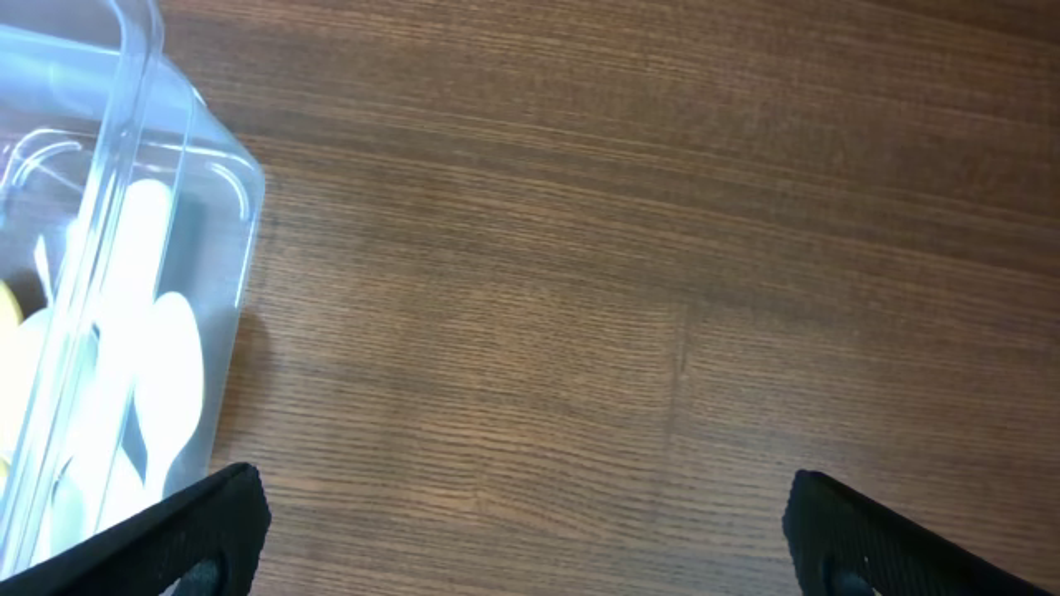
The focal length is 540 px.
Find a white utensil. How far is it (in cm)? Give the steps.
Pixel: (171, 363)
Endpoints: (168, 293), (168, 467)
Size in pixels = 467 - 293 = 174 px
Physical size ≈ 6.5 cm
Depth = focal length · physical size / size in pixels = 540 · 6.5 / 174 = 20.2 cm
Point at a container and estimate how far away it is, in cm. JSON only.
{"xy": [111, 199], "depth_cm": 13.1}
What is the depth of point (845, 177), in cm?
24.6
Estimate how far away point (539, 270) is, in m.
0.233
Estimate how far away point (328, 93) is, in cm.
23.9
